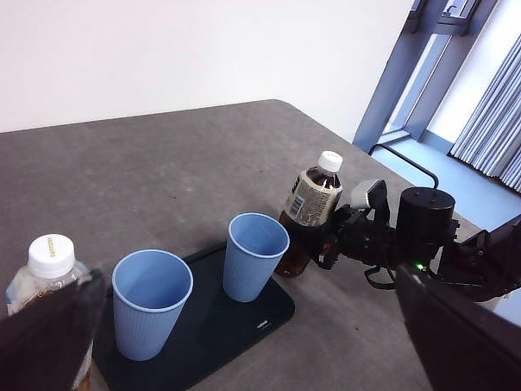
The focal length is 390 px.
claw tip to the bottle seen at (315, 196) distance: 42.1 cm
